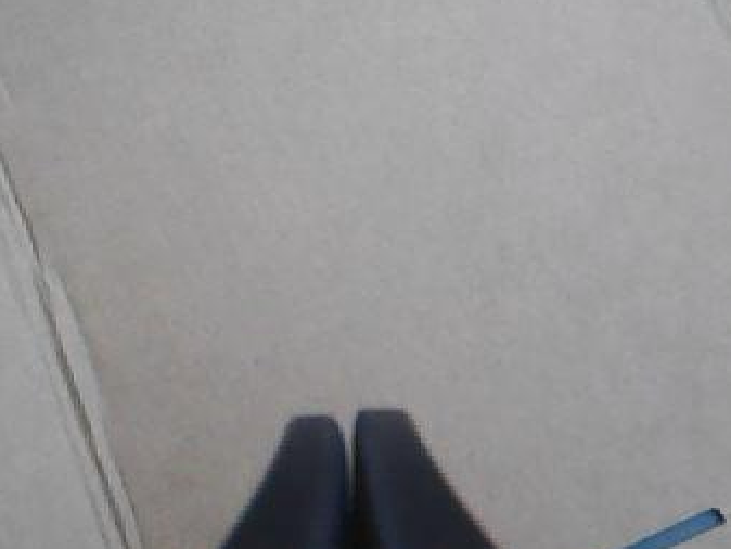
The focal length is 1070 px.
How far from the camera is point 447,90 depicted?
0.367 metres

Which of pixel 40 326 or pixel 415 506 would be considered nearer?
pixel 415 506

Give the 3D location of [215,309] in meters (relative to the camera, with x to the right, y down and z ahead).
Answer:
(-0.049, 0.011, 0.350)

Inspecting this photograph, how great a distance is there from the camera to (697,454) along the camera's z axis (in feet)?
1.081

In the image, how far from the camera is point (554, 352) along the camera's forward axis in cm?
34.0

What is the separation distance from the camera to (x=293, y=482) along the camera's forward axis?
100 millimetres

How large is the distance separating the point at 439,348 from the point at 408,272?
2.7 centimetres

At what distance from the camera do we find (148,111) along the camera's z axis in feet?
1.216

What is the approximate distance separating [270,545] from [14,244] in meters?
0.290

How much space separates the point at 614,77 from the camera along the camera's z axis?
1.194 ft

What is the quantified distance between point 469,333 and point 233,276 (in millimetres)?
79

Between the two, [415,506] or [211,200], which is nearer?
[415,506]

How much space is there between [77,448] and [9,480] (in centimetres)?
2.2

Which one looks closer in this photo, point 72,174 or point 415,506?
point 415,506

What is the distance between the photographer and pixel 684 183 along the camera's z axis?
352 millimetres

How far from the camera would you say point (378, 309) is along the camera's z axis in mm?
347

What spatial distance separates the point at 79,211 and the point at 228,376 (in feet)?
0.257

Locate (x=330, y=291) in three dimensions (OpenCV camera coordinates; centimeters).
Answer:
(-1.1, 0.6, 35.0)

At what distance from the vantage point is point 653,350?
338 mm

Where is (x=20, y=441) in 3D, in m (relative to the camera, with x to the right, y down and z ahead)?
(-0.108, 0.052, 0.338)

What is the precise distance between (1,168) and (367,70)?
5.16 inches
